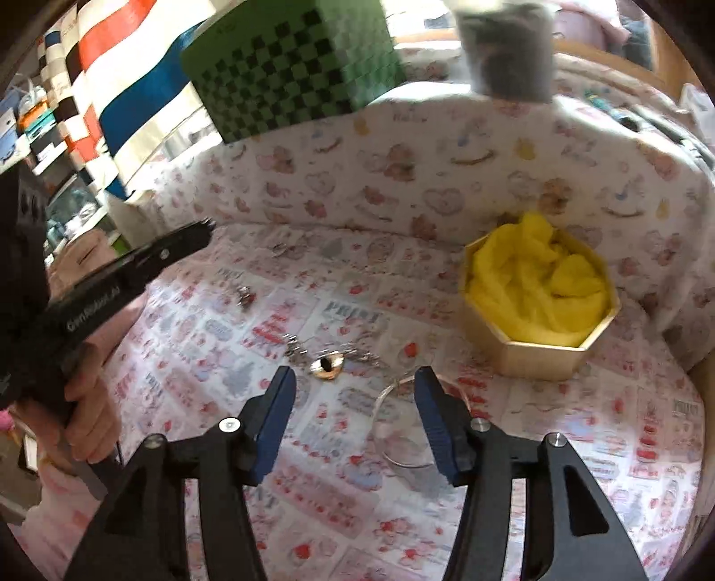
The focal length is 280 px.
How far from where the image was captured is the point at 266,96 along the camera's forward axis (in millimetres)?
175

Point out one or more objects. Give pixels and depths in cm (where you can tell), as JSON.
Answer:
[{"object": "chain", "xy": [329, 362]}, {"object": "thin silver bangle", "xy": [393, 424]}, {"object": "small earring", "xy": [244, 295], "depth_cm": 27.7}]

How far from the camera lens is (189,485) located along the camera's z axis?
157mm

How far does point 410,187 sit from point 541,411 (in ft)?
0.676

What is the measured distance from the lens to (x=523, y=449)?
0.063 m

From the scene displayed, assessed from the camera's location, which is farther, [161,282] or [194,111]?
[161,282]

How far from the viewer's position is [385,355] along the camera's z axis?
0.197 meters

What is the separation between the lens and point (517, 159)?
0.155 meters

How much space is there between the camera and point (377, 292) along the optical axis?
0.780 feet

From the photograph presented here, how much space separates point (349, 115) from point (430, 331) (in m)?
0.187

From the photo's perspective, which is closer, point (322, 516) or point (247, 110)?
point (322, 516)

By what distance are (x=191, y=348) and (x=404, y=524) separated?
0.252 m

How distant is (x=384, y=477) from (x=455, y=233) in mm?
213

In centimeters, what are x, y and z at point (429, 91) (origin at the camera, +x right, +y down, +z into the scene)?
(5.8, -16.5, 16.3)

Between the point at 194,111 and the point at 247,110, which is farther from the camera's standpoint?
the point at 194,111

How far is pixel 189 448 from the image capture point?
0.062 metres

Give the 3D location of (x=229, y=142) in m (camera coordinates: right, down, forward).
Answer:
(-0.136, -0.172, 0.237)

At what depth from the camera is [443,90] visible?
0.515 feet
